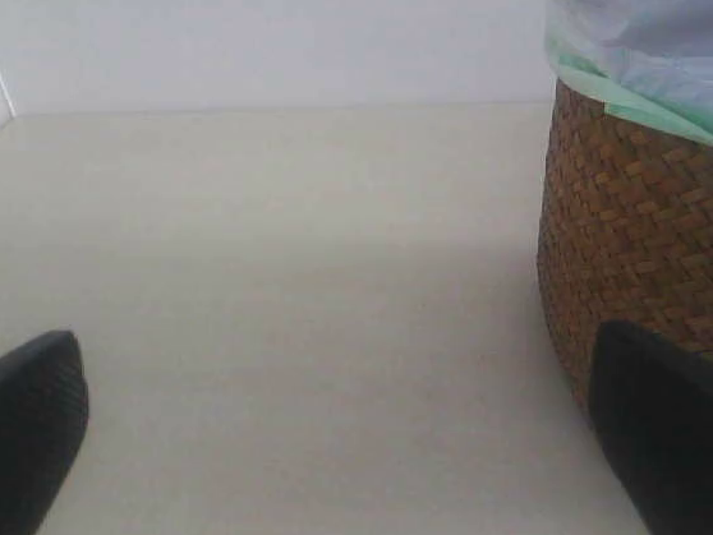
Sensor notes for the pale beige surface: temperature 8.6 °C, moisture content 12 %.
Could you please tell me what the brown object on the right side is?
A woven basket
I'm trying to figure out if point (436, 285) or the wastebasket at (651, 239) is closer to the camera. Which? Format: JSON
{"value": "wastebasket at (651, 239)"}
Give me the range from the camera to point (543, 480). Use centimeters. Format: JSON
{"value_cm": 30.2}
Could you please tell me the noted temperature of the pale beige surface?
8.6 °C
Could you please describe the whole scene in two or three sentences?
A pale beige surface fills most of the view, with a whitish wall behind it. On the right stands a brown woven basket with a thin white and green plastic liner folded over its rim. Two dark gripper fingers show at the lower left and lower right edges.
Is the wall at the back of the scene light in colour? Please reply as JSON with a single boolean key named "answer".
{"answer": true}
Report the point-to-point distance between the wastebasket at (651, 239) and point (169, 93). Use centimeters. Format: JSON
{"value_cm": 56.8}
